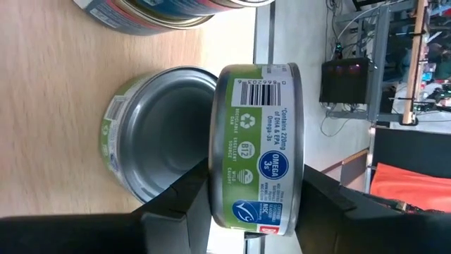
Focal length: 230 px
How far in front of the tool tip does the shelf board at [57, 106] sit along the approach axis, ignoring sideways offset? It's 12.6 cm.
